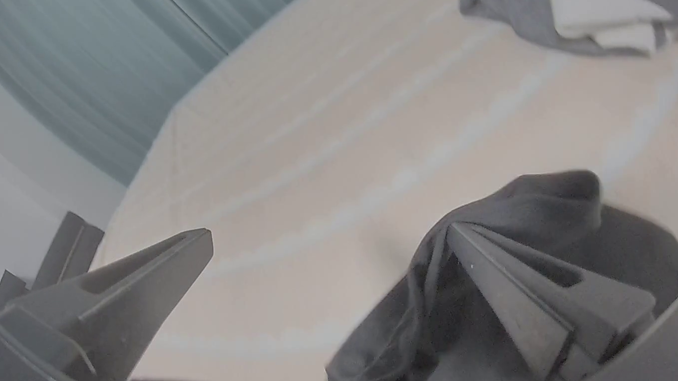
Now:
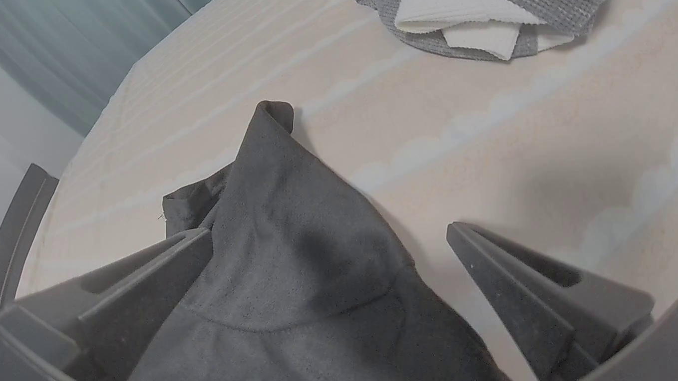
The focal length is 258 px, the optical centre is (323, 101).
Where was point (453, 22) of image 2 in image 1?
[608, 23]
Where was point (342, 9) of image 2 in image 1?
[448, 23]
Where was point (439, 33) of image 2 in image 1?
[588, 35]
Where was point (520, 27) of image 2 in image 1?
[654, 23]
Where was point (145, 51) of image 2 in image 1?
[181, 94]
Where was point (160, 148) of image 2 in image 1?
[256, 194]
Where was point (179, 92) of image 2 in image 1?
[257, 130]
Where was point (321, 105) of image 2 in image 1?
[490, 121]
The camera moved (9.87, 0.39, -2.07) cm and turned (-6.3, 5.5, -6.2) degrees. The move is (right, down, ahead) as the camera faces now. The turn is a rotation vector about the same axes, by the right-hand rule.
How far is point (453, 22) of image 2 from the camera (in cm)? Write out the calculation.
Same point in image 1: (608, 23)
Lens distortion: too large to triangulate
Depth by eye ≈ 13.7 cm
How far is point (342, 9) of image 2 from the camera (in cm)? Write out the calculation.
Same point in image 1: (448, 23)
Lens distortion: too large to triangulate
Depth by eye ≈ 27.8 cm
